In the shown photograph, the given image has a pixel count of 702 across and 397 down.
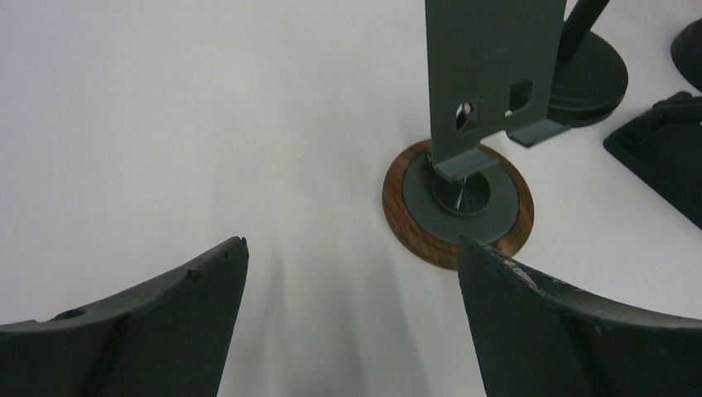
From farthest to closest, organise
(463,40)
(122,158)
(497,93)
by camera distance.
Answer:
(122,158), (497,93), (463,40)

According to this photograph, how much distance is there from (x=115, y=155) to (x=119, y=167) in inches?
0.47

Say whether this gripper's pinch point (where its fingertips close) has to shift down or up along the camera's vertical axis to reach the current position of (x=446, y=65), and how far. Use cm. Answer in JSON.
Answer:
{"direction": "up", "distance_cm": 7.0}

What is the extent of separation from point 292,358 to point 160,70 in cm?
24.3

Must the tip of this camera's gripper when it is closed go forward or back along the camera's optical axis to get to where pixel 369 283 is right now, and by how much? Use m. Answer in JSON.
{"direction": "forward", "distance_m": 0.050}

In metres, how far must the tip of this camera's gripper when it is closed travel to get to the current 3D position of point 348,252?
0.060

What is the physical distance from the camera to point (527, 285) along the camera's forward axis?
0.298 ft

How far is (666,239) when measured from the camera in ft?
0.707

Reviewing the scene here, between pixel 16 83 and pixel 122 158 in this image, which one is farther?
pixel 16 83

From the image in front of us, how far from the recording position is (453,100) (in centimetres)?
14.8

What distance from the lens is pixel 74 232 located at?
21.1cm

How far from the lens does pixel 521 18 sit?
13.9 cm

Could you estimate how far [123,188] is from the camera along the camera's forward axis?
0.744 ft

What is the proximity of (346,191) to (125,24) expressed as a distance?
0.259 metres

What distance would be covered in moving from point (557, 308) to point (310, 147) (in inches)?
7.67

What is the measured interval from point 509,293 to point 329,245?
127 mm

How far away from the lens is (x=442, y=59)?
135 millimetres

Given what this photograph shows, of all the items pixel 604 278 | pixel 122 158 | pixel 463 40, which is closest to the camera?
pixel 463 40

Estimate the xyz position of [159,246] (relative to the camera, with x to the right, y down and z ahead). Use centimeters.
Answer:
(-11.5, 2.7, 20.8)

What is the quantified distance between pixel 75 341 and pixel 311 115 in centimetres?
22.1

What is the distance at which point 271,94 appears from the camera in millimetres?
271

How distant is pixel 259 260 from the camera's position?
205 mm

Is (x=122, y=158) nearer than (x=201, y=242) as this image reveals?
No

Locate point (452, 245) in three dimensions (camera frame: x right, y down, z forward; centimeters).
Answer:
(5.4, 2.6, 20.2)

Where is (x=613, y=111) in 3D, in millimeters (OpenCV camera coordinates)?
(191, -66, 264)

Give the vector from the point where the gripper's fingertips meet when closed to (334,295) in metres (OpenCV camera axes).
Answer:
(-0.010, 0.034, 0.046)

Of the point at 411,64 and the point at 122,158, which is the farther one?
the point at 411,64
